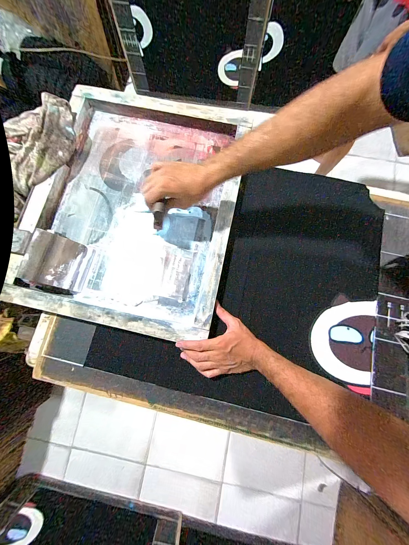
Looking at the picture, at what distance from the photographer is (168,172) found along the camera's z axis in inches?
14.64

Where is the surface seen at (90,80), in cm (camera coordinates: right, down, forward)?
(-71.8, -120.6, 130.0)

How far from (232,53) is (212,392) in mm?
1633

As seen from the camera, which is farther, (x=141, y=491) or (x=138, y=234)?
(x=141, y=491)

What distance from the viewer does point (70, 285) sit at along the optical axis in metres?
0.453

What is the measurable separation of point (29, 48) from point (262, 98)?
53.34 inches

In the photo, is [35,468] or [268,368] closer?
[268,368]

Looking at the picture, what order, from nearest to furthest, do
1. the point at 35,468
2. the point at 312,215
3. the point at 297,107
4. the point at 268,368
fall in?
the point at 297,107
the point at 268,368
the point at 312,215
the point at 35,468

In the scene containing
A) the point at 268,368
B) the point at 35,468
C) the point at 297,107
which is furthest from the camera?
the point at 35,468

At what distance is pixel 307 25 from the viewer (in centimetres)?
105.6

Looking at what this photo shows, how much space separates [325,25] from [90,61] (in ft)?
4.259

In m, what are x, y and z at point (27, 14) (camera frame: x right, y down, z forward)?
(-0.984, -1.432, 1.148)

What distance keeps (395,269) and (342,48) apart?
89.3 cm

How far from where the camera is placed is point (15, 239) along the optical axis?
451 millimetres

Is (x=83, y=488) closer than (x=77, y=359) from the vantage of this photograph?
No

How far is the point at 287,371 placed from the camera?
1.108ft

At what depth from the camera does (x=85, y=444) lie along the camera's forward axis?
1.105m

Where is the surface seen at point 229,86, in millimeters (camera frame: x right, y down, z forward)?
(157, -1189, 1319)

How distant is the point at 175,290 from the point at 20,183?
0.441m

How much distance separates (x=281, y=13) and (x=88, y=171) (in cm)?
129.1

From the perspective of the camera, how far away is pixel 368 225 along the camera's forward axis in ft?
1.657

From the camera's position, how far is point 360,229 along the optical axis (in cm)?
50.8

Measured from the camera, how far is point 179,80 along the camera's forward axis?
4.422 ft
